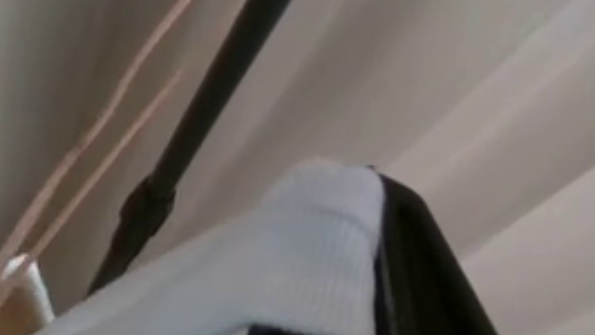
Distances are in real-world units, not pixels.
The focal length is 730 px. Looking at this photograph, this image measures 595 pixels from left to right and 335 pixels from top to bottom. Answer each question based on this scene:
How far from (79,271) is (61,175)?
21.1 cm

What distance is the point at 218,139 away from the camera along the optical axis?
88.5cm

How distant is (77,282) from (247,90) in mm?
530

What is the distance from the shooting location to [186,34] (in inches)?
27.50

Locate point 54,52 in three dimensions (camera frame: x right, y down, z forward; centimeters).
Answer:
(-26.5, -12.5, 80.8)

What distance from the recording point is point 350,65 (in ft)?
2.36

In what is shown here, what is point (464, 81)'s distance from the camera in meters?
0.66

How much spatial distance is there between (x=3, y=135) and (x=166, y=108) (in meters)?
0.26

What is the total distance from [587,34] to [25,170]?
0.72 m

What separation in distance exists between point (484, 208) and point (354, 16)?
26.6 centimetres

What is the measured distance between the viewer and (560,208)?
0.76m

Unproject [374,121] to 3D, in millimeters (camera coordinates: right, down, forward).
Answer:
(78, -45, 735)

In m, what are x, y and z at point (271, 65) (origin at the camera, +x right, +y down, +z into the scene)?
(-0.026, -0.105, 0.776)

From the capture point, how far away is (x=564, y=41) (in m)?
0.61

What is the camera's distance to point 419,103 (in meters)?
0.69

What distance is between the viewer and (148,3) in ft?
2.35

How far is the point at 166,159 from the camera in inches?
18.88

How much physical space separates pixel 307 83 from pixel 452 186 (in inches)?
7.78
